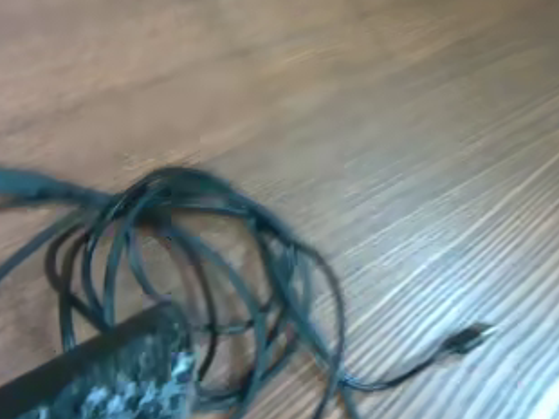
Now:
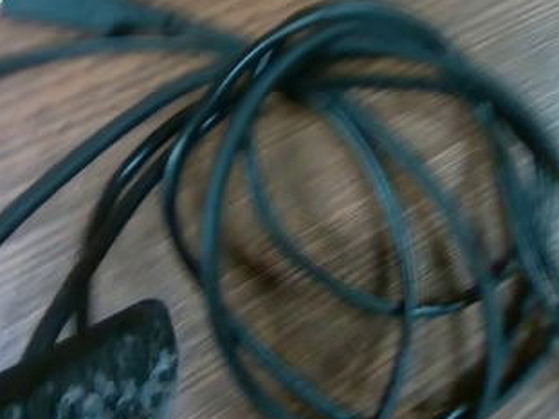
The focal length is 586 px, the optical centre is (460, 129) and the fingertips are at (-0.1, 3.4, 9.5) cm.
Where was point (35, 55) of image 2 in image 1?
out of view
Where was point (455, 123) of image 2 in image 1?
[238, 233]
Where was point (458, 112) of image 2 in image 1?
[239, 226]
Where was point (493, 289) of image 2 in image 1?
[261, 321]
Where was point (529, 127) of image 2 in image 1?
[282, 232]
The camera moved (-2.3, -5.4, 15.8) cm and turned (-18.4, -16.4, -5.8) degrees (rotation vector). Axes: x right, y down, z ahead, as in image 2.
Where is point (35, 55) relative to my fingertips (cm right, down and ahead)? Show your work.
Same point in image 1: out of view, so can't triangulate
Depth by eye ≈ 14.0 cm
Right of the camera = (x - centre x) * depth / focal length = (35 - 460) * 14.0 / 586 = -10.2 cm
Down from the camera = (y - centre y) * depth / focal length = (55 - 129) * 14.0 / 586 = -1.8 cm
Offset = (right, down, depth) - fingertips = (-10.2, -1.8, 14.0) - (-0.1, 3.4, 9.5) = (-10.1, -5.2, 4.5) cm
Between the fingers? no
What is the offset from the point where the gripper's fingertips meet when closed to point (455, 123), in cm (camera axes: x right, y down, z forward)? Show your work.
Same point in image 1: (238, 233)
Lens distortion: small
Without the rotation = (238, 233) rotated by (18.4, 16.4, 5.8) degrees = (417, 28)
Disparity in y = 28 - 123 = -95 px
Pixels from centre = 28 - 129 = -101 px
Depth = (focal length * move down - pixels from centre * move ahead) / disparity = (586 * (-5.4) - (-101) * 15.8) / (-95) = (-3164.4 - (-1595.8)) / (-95) = -1568.6 / (-95) = 16.5 cm
Right of the camera = (x - centre x) * depth / focal length = (455 - 460) * 16.5 / 586 = -0.1 cm
Down from the camera = (y - centre y) * depth / focal length = (123 - 129) * 16.5 / 586 = -0.2 cm
Offset = (right, down, depth) - fingertips = (-0.1, -0.2, 16.5) - (-0.1, 3.4, 9.5) = (0.0, -3.6, 7.0) cm
Between the fingers? no
